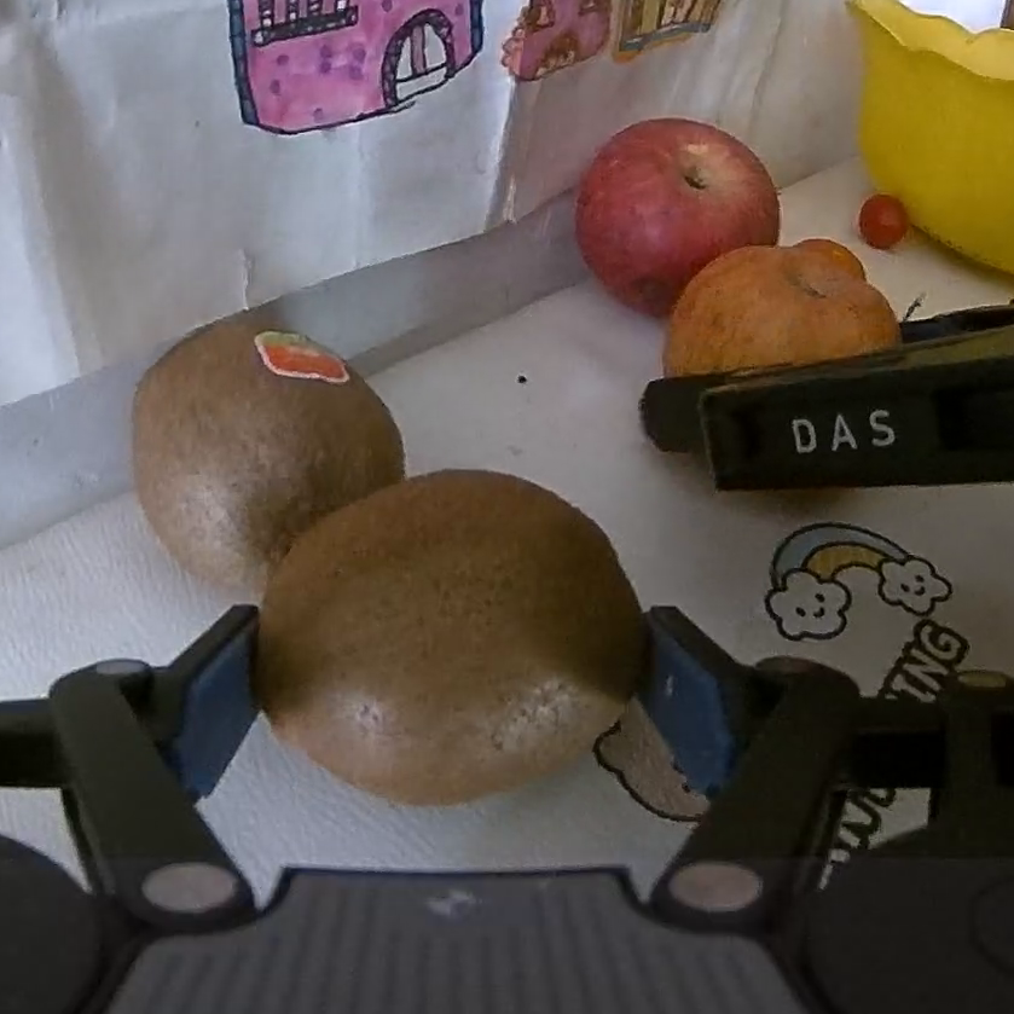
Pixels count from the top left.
Looking from the bottom of the picture upward, is the red apple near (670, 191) seen later than the kiwi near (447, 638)?
Answer: yes
Suppose the kiwi and the red apple swapped positions. From the camera's view, which side of the kiwi would the red apple sit on, left or right?
Answer: left
A pointer held at the kiwi should indicate the red apple. Which way in the image does it aim horizontally, left or right?
Answer: right
Suppose a radar at the camera lens pinged once. Would the echo off the red apple arrive after the echo off the kiwi?
Answer: yes
